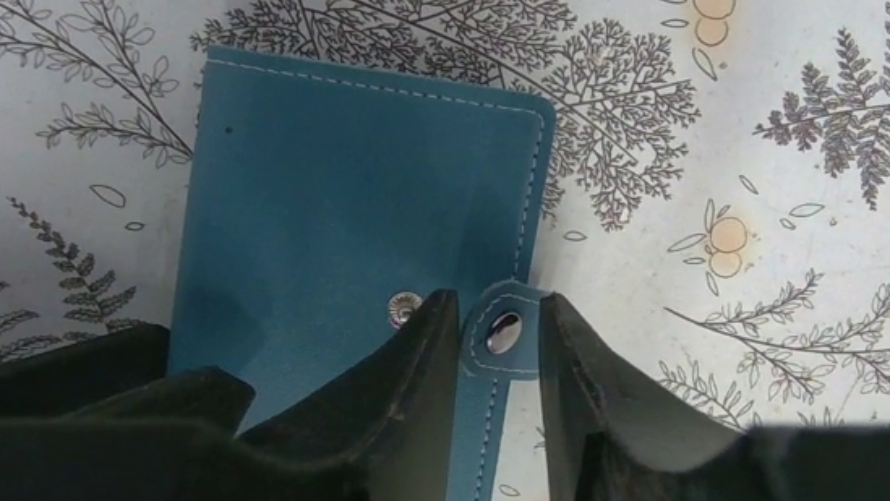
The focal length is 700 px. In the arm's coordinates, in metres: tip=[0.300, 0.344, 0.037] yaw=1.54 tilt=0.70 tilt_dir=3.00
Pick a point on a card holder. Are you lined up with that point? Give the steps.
Card holder: at (367, 179)
Where the gripper would land if lowered vertically: (495, 303)
Error right in the picture ~ -0.027 m
Error up in the picture ~ 0.028 m
Picture right, in the arm's axes = (cos(yaw), sin(yaw)) = (cos(1.54), sin(1.54)) = (0.031, 1.000)
Picture up, in the arm's axes = (-sin(yaw), cos(yaw)) = (-1.000, 0.031)
Move = error right * picture right + error up * picture up = -0.027 * (0.031, 1.000) + 0.028 * (-1.000, 0.031) = (-0.029, -0.026) m
New position = tip + move = (0.300, 0.344) + (-0.029, -0.026) = (0.271, 0.318) m
Length of the move = sqrt((-0.029)**2 + (-0.026)**2) = 0.039 m
Lined up (within 0.02 m)? 0.039 >= 0.02, so no
